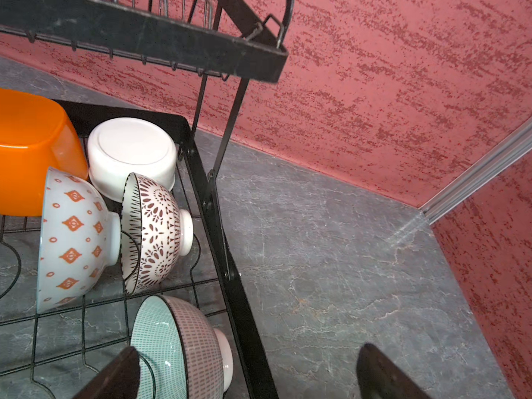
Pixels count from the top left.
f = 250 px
Question: Judging by the image, how wide do you think the orange-diamond bowl at [74, 239] is? Answer in a sentence.
Answer: Measured across, the orange-diamond bowl at [74, 239] comes to 6.2 cm.

Question: What distance separates the orange-diamond bowl at [74, 239] from the camera? Answer in a sentence.
Answer: Measured from the camera, the orange-diamond bowl at [74, 239] is 18.8 cm away.

Question: From this vantage point, how far off is the orange bowl at [4, 151]? Answer in a sentence.
Answer: From the lens, the orange bowl at [4, 151] is about 22.3 cm away.

Question: So how far away from us is the white bowl at [131, 151] in this picture? Answer in a sentence.
Answer: Measured from the camera, the white bowl at [131, 151] is 30.1 cm away.

Question: Tell me the distance from the viewpoint to the brown-patterned bowl at [155, 232]. Answer in a sentence.
Answer: The brown-patterned bowl at [155, 232] appears at a camera distance of 21.4 cm.

